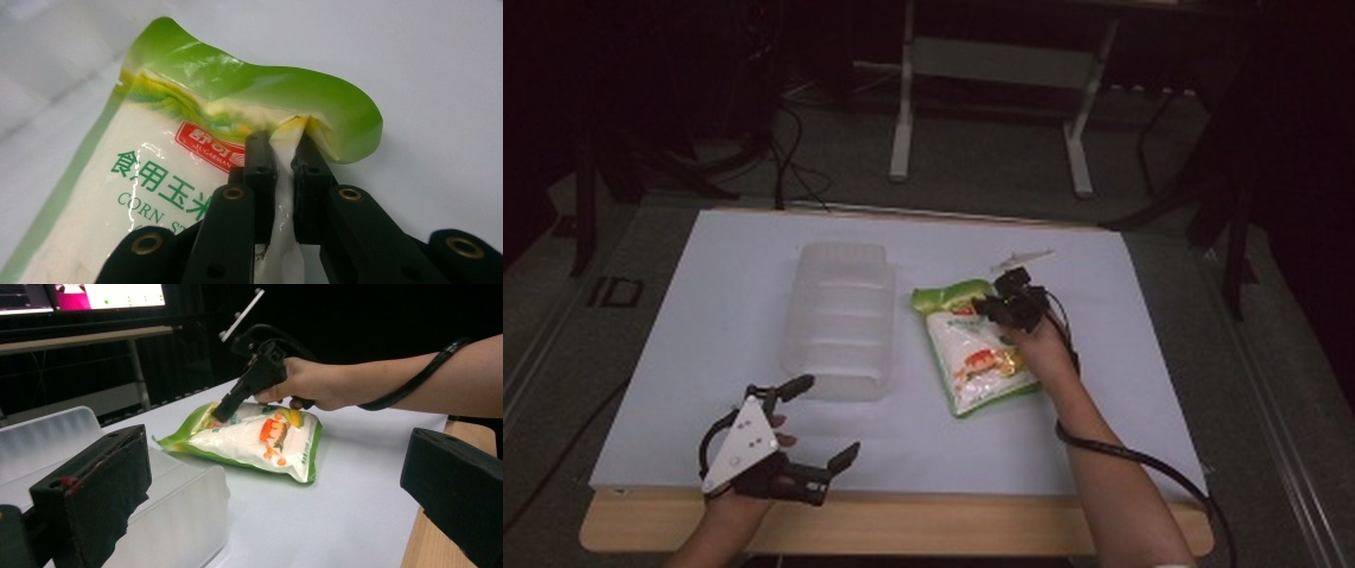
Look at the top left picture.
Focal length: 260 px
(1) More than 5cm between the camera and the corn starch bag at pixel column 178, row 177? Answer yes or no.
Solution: Yes.
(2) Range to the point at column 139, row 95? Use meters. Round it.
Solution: 0.12m.
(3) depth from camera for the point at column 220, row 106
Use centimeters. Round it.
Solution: 12cm.
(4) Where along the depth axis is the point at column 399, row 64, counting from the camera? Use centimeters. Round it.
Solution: 18cm.
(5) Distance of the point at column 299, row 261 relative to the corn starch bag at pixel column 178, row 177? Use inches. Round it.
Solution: 2in.
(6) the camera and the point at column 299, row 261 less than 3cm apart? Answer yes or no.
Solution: No.
